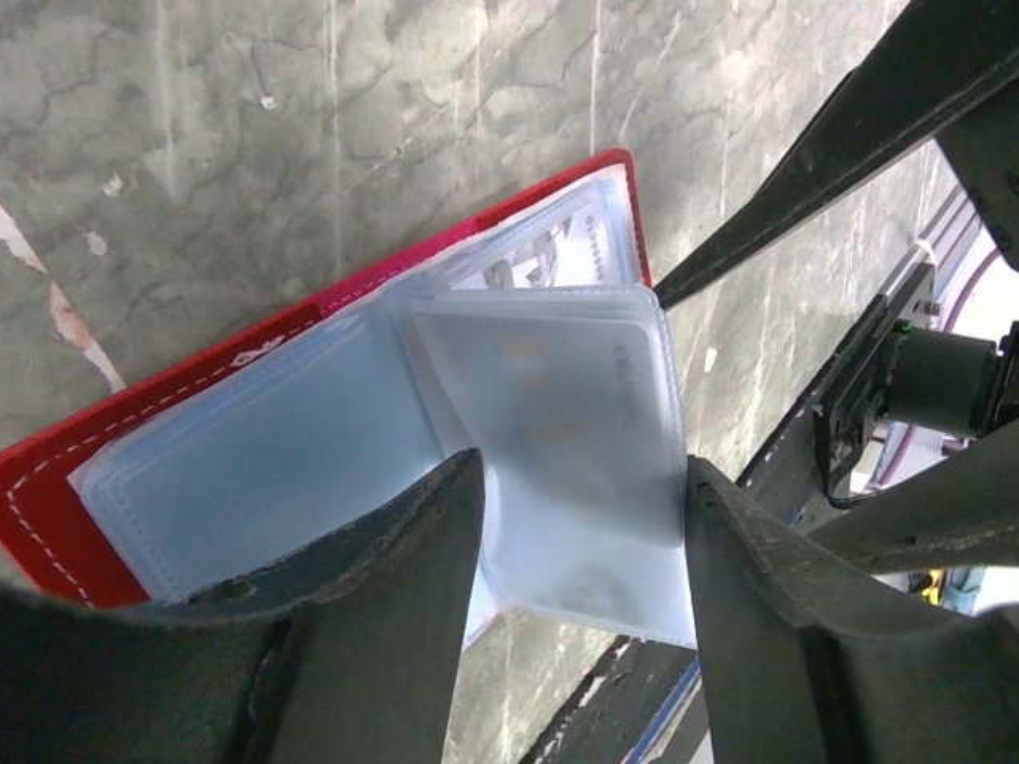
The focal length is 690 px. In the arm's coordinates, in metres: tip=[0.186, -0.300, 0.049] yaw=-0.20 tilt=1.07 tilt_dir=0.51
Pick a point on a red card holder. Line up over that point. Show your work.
Red card holder: at (24, 502)
Going straight down, the gripper lands at: (583, 466)
Gap right in the image: about -0.086 m
Gap up in the image: about 0.013 m, after correcting for the viewing angle (in raw pixels, the point is below the landing spot)
Image right, in the arm's axes = (cos(yaw), sin(yaw)) = (cos(-0.20), sin(-0.20)) = (0.980, -0.199)
Image up, in the arm's axes = (-sin(yaw), cos(yaw)) = (0.199, 0.980)
Move = gap right * image right + gap up * image up = -0.086 * (0.980, -0.199) + 0.013 * (0.199, 0.980) = (-0.082, 0.030) m
Target = tip + move = (0.186, -0.300) + (-0.082, 0.030) = (0.104, -0.270) m
Length of the move = sqrt((-0.082)^2 + 0.030^2) = 0.087 m
Lined up already (within 0.02 m)? 0.087 >= 0.02, so no
